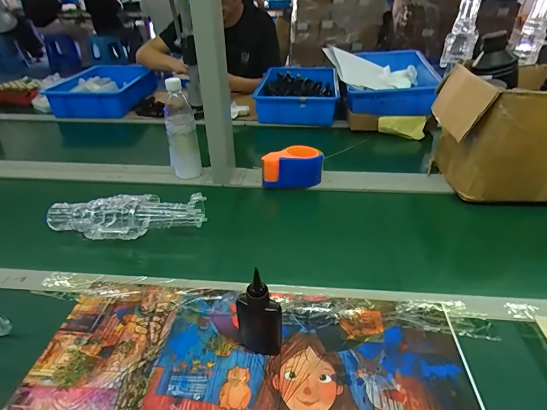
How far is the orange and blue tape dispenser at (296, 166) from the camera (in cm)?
79.9
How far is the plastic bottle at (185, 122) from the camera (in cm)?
79.8
